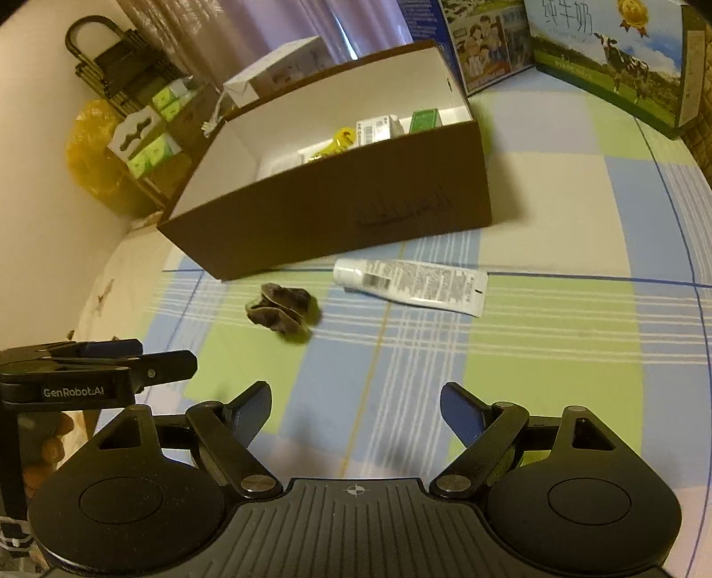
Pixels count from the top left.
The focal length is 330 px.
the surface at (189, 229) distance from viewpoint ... 32 centimetres
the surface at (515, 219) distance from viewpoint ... 29 centimetres
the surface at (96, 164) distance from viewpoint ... 106 centimetres
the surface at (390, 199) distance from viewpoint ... 28 centimetres
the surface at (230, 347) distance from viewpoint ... 35 centimetres
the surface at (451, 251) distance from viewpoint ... 30 centimetres
